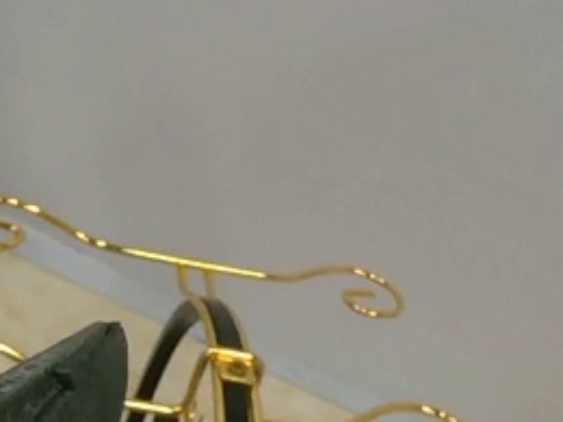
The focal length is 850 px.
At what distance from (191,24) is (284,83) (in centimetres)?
8.6

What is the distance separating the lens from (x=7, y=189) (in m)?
0.810

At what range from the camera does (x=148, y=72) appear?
715mm

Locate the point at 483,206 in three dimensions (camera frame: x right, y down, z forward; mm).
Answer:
(166, -4, 682)

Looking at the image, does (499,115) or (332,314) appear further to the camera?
(332,314)

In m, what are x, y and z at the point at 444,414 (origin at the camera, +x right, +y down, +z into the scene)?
(0.152, 0.188, 0.770)

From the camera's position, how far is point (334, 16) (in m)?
0.647

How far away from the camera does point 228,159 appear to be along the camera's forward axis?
0.731 m

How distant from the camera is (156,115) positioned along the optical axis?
731 mm

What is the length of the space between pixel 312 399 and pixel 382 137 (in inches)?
9.89

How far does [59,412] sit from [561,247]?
2.020 feet

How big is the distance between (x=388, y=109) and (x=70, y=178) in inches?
11.82

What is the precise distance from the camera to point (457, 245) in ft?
2.310

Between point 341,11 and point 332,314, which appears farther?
point 332,314

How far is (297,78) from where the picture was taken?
2.230ft

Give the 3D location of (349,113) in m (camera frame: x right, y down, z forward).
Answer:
(0.056, -0.078, 0.680)

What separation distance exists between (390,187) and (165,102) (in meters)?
0.200

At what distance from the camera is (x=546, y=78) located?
2.035 ft

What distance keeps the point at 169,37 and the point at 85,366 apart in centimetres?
59.0

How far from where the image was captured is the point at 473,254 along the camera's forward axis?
0.704 meters
